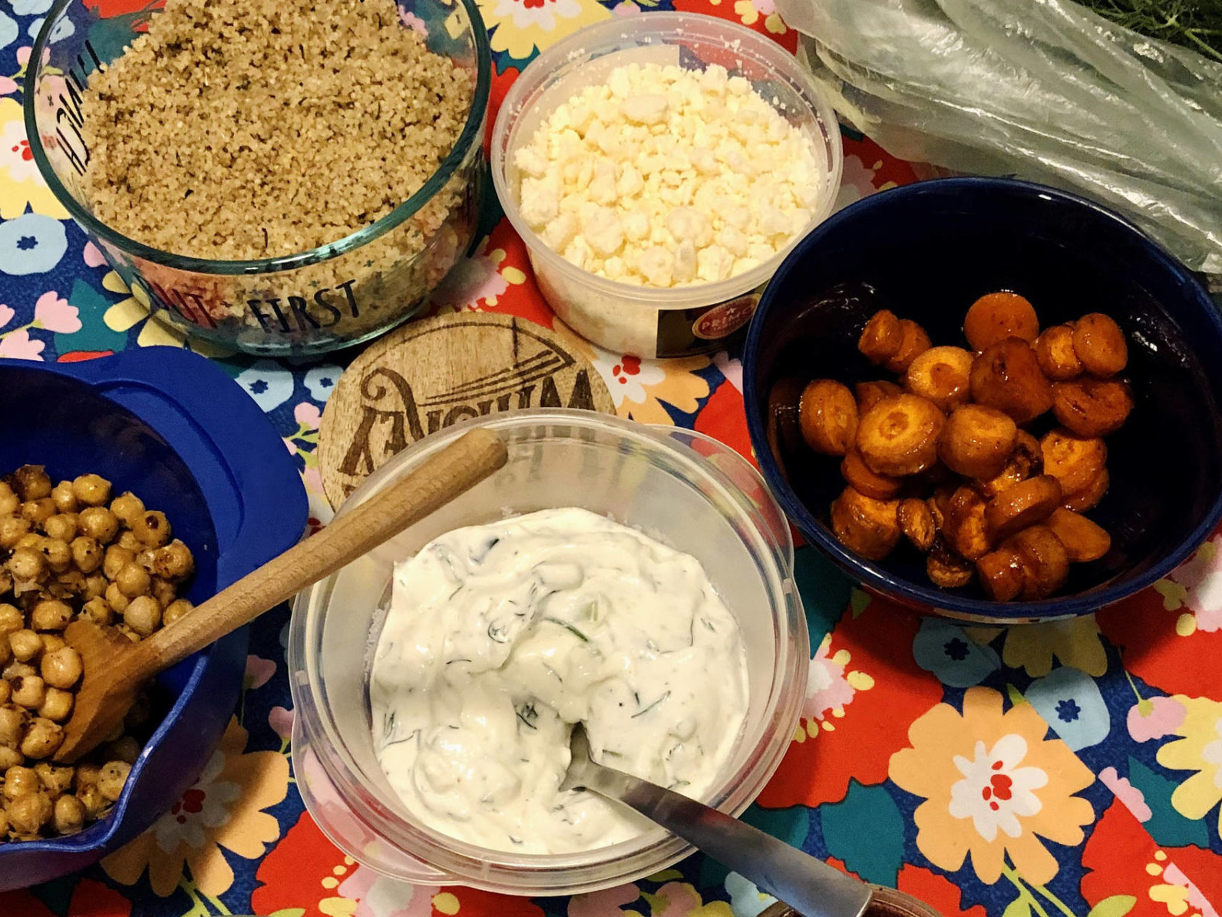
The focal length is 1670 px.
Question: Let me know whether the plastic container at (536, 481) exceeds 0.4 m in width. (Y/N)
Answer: N

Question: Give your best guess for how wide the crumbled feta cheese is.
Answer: approx. 0.097 m

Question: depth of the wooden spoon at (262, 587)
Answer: approx. 0.430 m

